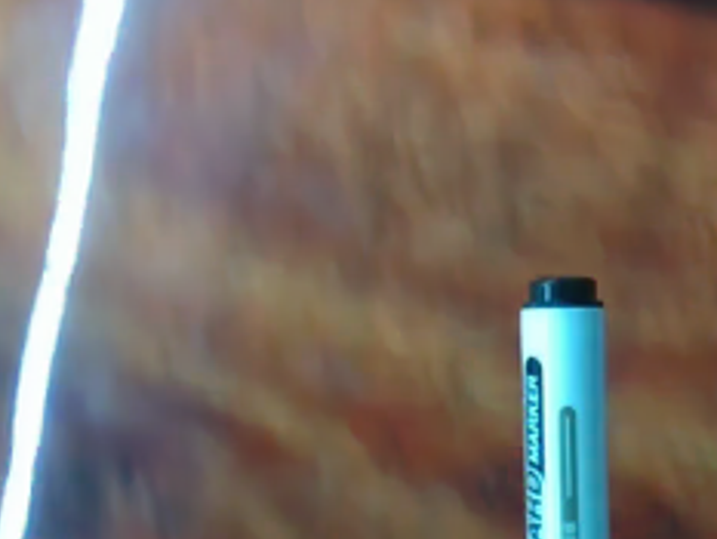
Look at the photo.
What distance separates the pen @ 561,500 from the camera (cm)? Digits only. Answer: 15.4
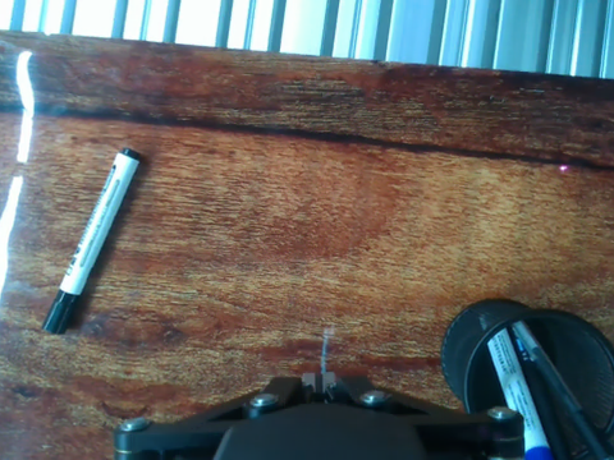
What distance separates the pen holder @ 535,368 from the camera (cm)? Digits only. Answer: 35.3
